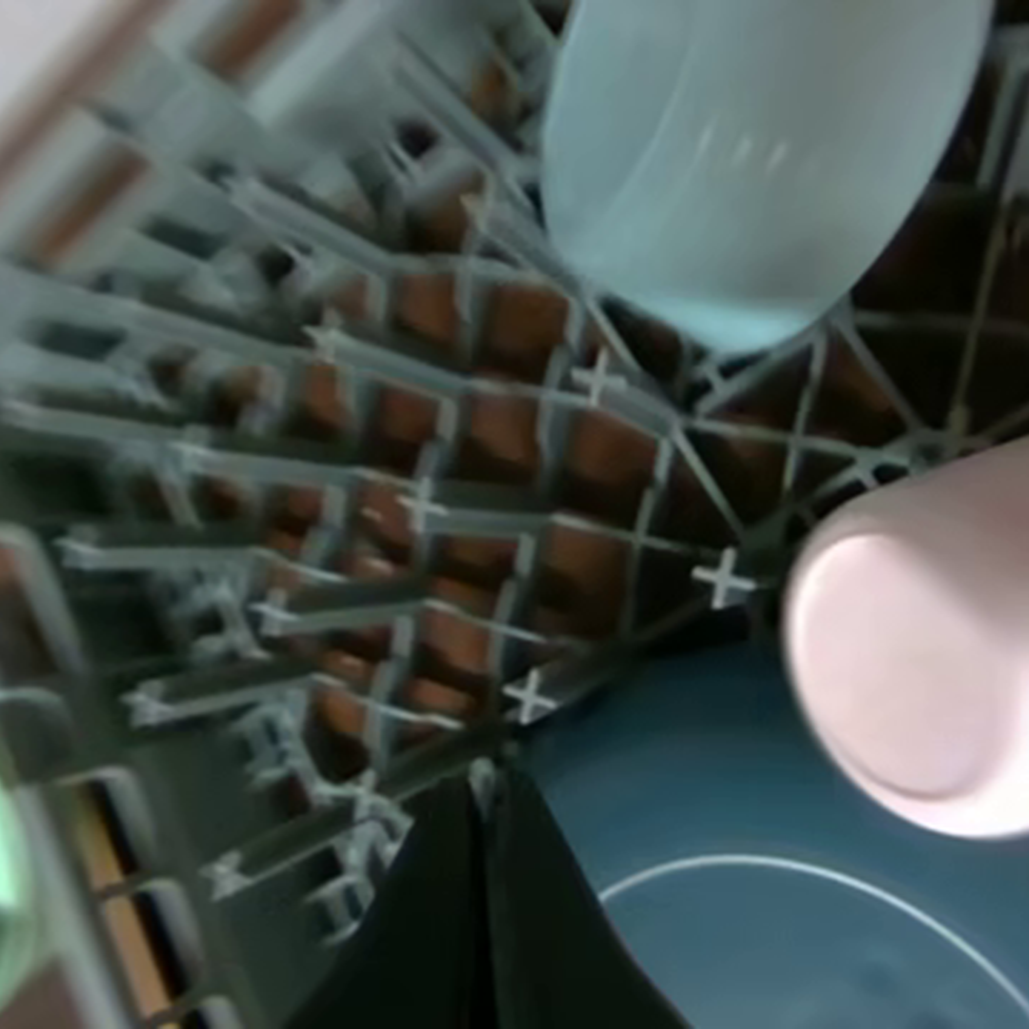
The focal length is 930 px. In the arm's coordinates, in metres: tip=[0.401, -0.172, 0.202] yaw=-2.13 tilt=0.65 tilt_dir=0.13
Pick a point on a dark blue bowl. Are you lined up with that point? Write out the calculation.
Dark blue bowl: at (847, 916)
Spot straight below the gripper: (711, 697)
Error right in the picture: about 0.029 m
Error up in the picture: about -0.037 m
Picture right, in the arm's axes = (cos(yaw), sin(yaw)) = (cos(-2.13), sin(-2.13)) = (-0.531, -0.848)
Picture up, in the arm's axes = (-sin(yaw), cos(yaw)) = (0.848, -0.531)
Move = error right * picture right + error up * picture up = 0.029 * (-0.531, -0.848) + (-0.037) * (0.848, -0.531) = (-0.047, -0.005) m
Target = tip + move = (0.401, -0.172) + (-0.047, -0.005) = (0.354, -0.177) m
Length of the move = sqrt((-0.047)^2 + (-0.005)^2) = 0.047 m
Lined up (within 0.02 m)? 0.047 >= 0.02, so no
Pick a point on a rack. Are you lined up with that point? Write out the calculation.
Rack: at (215, 490)
Spot straight below the gripper: (711, 697)
Error right in the picture: about -0.205 m
Error up in the picture: about 0.057 m
Picture right, in the arm's axes = (cos(yaw), sin(yaw)) = (cos(-2.13), sin(-2.13)) = (-0.531, -0.848)
Picture up, in the arm's axes = (-sin(yaw), cos(yaw)) = (0.848, -0.531)
Move = error right * picture right + error up * picture up = -0.205 * (-0.531, -0.848) + 0.057 * (0.848, -0.531) = (0.157, 0.144) m
Target = tip + move = (0.401, -0.172) + (0.157, 0.144) = (0.558, -0.028) m
Length of the move = sqrt(0.157^2 + 0.144^2) = 0.213 m
Lined up (within 0.02 m)? 0.213 >= 0.02, so no
